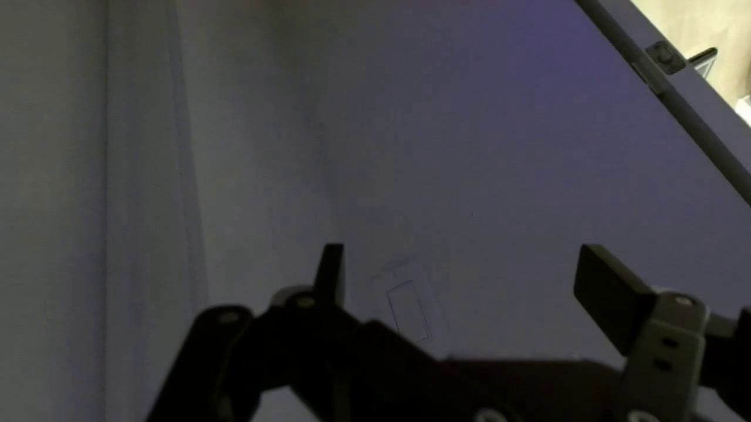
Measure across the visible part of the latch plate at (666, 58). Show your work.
Physical size ~ 5.1 cm
Edge pixels: (655, 43), (678, 70)
Size in the image = sqrt((678 - 655)**2 + (70 - 43)**2) = 35 px
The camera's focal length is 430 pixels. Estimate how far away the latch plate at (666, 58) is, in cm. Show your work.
Depth = focal length * physical size / size in the image = 430 * 5.1 / 35 = 62.7 cm
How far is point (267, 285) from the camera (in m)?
0.374
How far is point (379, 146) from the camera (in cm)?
54.1
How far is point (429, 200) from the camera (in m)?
0.494
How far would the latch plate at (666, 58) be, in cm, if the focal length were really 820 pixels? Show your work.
Depth = focal length * physical size / size in the image = 820 * 5.1 / 35 = 119.5 cm
